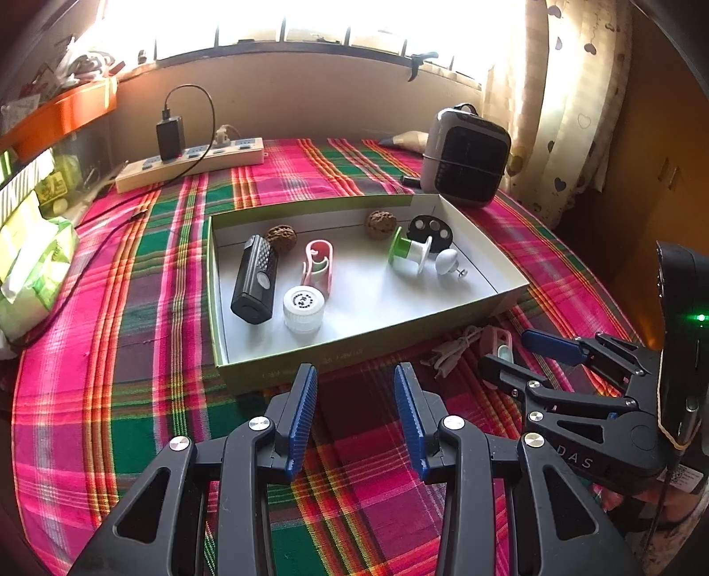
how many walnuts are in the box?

Two walnuts

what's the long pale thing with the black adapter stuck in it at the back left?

It's a power strip.

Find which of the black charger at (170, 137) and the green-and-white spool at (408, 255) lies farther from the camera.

the black charger

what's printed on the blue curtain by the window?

The curtain is cream rather than blue, and it has dark hearts on it.

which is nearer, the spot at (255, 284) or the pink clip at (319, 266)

the spot at (255, 284)

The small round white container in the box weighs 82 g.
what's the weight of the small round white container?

It weighs 82 g.

